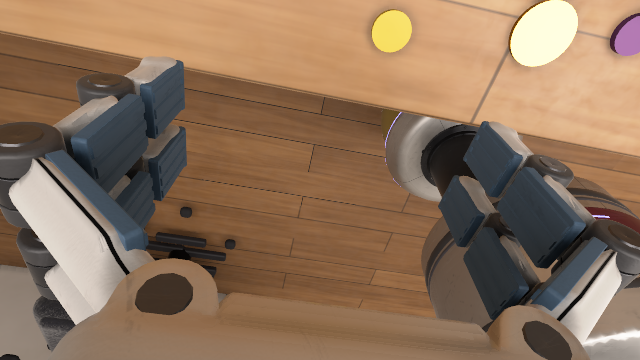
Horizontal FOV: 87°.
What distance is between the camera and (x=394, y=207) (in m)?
1.503

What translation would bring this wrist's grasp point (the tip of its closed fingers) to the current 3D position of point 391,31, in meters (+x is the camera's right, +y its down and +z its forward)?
(0.076, -0.149, 0.231)

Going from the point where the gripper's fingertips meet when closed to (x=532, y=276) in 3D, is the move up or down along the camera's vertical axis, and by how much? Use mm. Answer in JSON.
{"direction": "down", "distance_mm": 48}

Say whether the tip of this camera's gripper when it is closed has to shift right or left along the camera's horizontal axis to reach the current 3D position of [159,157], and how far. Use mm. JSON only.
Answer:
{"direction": "left", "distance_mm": 62}

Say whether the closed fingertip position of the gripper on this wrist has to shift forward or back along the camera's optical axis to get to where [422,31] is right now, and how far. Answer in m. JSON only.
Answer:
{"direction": "forward", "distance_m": 0.238}

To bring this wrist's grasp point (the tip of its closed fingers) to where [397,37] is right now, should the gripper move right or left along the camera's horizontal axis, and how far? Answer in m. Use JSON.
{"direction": "right", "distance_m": 0.084}

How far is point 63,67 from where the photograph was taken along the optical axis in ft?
3.809

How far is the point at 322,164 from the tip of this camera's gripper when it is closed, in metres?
1.229

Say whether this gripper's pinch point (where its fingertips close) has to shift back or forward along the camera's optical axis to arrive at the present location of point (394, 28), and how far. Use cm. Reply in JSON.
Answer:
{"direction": "forward", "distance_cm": 22.9}

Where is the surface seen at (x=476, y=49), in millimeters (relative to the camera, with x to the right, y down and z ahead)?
(182, -152, 396)

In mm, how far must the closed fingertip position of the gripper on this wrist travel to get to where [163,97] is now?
66

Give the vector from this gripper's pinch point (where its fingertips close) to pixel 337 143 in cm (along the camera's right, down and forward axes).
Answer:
(6.4, -12.5, 117.1)

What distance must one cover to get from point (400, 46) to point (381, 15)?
0.041 metres

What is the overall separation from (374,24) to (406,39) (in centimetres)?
4.1

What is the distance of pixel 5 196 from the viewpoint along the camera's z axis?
0.073 metres

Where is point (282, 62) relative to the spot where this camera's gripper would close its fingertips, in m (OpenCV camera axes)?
(-0.048, -0.125, 0.260)

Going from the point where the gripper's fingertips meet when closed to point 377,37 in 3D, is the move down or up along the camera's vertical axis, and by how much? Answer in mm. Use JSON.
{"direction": "up", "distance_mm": 144}

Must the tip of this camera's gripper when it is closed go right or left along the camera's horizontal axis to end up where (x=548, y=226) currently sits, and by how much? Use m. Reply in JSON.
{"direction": "right", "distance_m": 0.064}

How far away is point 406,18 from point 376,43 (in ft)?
0.131

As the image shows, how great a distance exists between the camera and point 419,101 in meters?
0.434
